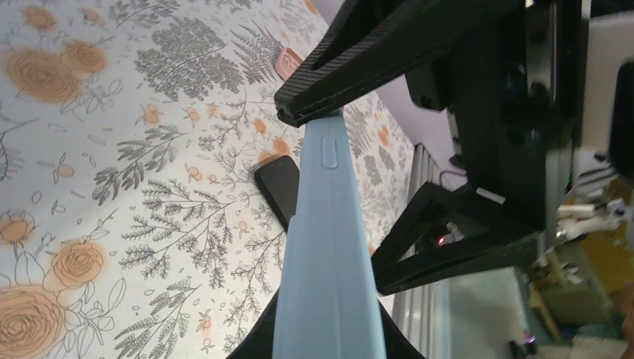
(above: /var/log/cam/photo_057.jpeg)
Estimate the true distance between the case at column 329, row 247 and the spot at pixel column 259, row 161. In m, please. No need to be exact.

0.33

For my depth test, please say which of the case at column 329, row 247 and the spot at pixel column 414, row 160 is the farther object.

spot at pixel column 414, row 160

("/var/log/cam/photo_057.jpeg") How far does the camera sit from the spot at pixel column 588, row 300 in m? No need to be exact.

4.65

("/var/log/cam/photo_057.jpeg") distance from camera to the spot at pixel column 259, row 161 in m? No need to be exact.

0.38

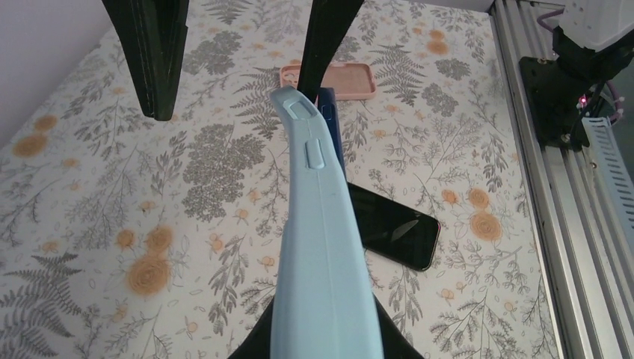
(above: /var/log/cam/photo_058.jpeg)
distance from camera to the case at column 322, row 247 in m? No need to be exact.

0.06

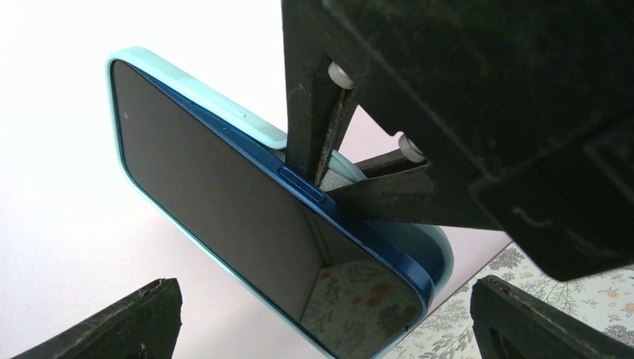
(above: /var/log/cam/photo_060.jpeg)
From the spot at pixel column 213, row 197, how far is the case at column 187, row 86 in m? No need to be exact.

0.04

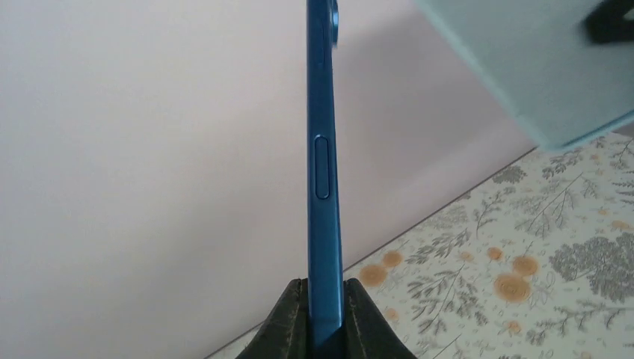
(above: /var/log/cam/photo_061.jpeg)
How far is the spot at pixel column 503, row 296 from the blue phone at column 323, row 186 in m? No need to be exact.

0.42

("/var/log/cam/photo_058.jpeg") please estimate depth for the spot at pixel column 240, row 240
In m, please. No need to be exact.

0.38

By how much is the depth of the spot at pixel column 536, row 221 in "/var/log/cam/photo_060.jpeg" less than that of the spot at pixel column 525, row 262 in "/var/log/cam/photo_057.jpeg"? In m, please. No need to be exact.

0.11

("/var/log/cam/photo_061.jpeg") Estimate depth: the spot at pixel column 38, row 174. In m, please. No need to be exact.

0.28

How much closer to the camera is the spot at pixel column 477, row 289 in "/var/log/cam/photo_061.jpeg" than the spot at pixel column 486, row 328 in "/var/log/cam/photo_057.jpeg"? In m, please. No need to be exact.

0.26

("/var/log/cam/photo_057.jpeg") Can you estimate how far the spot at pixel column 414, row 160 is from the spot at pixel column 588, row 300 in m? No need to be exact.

5.61

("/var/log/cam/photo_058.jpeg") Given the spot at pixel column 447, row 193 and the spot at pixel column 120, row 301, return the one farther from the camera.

spot at pixel column 447, row 193

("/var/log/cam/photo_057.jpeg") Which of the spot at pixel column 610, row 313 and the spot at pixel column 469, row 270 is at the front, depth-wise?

spot at pixel column 469, row 270

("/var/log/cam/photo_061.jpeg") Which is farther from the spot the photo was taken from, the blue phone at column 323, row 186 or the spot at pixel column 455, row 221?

spot at pixel column 455, row 221

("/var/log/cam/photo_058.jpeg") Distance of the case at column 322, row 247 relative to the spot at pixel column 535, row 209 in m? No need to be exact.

0.46

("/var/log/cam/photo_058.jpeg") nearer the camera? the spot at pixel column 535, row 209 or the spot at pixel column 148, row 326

spot at pixel column 148, row 326

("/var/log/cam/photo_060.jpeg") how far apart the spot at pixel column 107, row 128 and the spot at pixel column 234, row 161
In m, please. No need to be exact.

0.27

